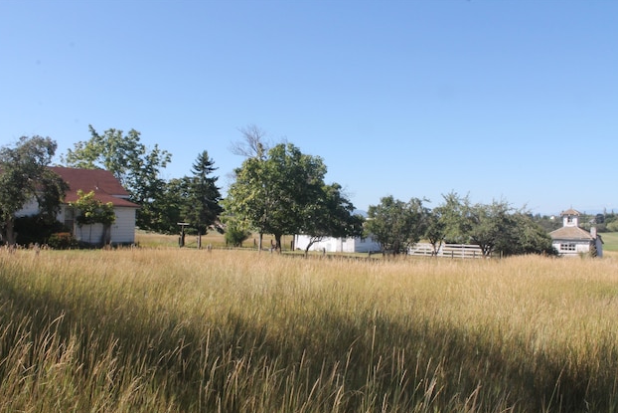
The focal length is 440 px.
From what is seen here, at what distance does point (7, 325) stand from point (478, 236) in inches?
1135

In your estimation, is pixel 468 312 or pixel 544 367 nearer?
pixel 544 367

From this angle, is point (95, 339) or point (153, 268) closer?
point (95, 339)

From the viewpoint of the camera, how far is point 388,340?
12.2 ft

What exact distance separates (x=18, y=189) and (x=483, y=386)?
956 inches

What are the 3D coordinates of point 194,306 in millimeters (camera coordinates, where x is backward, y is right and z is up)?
(-4223, -1112, -963)

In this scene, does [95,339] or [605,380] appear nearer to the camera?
[95,339]

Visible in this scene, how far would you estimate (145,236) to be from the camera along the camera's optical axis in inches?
1821

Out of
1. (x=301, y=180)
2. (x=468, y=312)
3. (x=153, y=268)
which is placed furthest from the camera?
(x=301, y=180)

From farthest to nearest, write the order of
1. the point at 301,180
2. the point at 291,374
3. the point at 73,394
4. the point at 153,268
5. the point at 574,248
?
the point at 574,248 → the point at 301,180 → the point at 153,268 → the point at 291,374 → the point at 73,394

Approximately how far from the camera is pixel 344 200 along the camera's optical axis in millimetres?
32678

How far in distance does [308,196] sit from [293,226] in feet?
6.30

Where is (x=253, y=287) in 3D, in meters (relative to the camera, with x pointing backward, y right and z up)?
(-5.94, -0.75, -1.10)

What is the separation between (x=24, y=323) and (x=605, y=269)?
15181mm

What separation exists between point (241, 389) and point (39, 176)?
24013mm

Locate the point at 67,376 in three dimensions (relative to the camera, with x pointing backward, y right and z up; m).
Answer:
(-2.43, -1.35, -0.95)

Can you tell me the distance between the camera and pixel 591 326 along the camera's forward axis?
15.4ft

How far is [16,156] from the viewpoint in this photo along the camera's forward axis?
71.4 ft

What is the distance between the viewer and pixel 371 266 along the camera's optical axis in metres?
10.9

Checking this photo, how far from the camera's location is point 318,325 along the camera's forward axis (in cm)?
396

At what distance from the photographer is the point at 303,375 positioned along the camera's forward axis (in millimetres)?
2891

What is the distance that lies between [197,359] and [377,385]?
1.25 metres

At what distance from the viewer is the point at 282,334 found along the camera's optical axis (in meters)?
3.60
